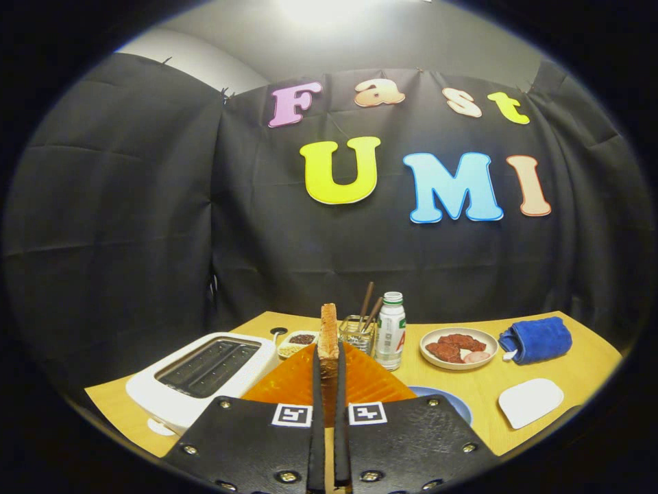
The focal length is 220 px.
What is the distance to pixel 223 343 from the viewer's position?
0.272 m

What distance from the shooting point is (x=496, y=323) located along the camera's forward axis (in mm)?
517

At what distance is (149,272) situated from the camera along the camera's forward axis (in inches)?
23.13

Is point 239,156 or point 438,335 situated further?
point 239,156

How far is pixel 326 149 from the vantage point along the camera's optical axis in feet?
2.620

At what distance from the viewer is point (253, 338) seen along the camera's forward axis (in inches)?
11.50

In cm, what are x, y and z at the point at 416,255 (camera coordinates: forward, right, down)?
(71.8, 30.0, 3.3)

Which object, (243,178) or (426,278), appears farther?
(243,178)

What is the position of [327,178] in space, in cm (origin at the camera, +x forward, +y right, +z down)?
(80.0, -0.6, -29.6)

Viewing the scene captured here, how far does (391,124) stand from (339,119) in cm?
21.9

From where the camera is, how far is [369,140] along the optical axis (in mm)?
757

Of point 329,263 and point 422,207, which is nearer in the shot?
point 422,207

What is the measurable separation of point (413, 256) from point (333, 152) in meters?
0.542

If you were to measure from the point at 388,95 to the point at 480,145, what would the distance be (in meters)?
0.463

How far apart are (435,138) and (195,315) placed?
4.158ft

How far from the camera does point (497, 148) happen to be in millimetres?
594

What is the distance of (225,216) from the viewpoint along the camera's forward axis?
857mm
